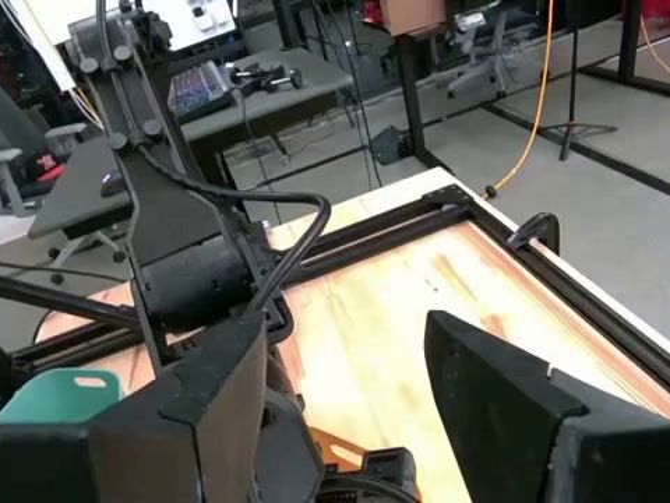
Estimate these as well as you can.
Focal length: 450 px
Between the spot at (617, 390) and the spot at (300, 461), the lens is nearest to the spot at (300, 461).
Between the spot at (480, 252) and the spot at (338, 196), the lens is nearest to the spot at (480, 252).
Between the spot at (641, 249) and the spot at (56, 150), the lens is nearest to the spot at (641, 249).
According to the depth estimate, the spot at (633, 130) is 2.47 metres from the camera.
